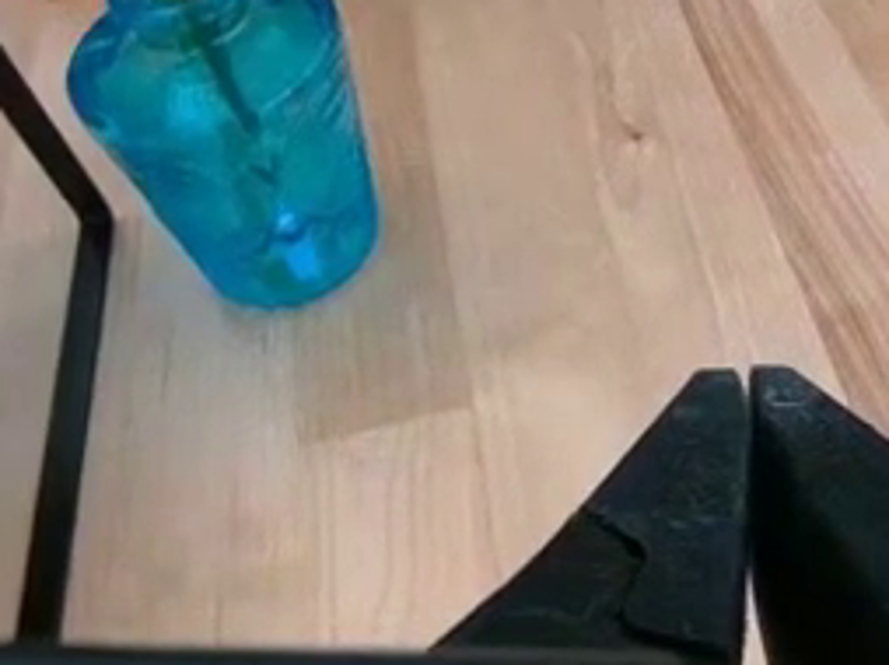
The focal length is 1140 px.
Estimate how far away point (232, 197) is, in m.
0.296
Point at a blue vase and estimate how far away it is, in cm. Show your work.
Location: (211, 78)
Edge pixels: (143, 192), (340, 41)
Span in pixels = sqrt((340 - 143)^2 + (192 - 41)^2) = 248 px
True span ≈ 6.5 cm
Distance = focal length * true span / span in pixels = 1140 * 6.5 / 248 = 29.9 cm
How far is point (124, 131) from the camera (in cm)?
28.2
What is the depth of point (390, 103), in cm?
39.0
